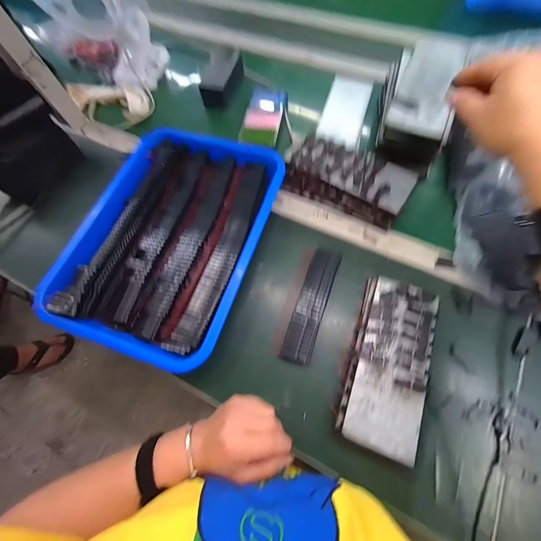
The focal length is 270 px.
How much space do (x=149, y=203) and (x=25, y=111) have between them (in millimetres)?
251

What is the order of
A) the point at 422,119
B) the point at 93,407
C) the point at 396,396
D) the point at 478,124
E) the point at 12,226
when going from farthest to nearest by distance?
the point at 93,407, the point at 12,226, the point at 422,119, the point at 396,396, the point at 478,124

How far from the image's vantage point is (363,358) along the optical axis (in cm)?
32.8

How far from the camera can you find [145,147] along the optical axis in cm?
46.8

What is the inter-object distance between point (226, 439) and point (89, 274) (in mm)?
286

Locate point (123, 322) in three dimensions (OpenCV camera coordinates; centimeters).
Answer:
(-19.7, 7.0, 36.1)

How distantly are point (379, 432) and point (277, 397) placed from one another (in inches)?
4.77

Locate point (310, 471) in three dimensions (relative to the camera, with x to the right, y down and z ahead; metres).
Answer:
(0.044, 0.220, 0.293)

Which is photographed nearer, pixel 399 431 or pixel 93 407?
pixel 399 431

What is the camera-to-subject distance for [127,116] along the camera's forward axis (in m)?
0.546

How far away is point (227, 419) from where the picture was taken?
0.297 m

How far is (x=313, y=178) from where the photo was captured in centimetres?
42.4

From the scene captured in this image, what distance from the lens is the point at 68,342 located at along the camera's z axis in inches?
48.40

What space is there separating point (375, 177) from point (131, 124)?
0.506 meters

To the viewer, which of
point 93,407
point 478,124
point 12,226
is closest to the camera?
point 478,124

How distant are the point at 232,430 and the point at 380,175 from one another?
0.399 metres

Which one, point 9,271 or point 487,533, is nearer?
point 487,533

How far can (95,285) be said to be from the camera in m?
0.385

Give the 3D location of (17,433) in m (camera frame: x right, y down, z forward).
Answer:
(-1.089, 0.704, 1.154)

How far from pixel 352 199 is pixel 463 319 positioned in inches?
9.03

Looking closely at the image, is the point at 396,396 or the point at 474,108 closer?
the point at 474,108

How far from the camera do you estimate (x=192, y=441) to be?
311 mm

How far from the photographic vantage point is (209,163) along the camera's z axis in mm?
469
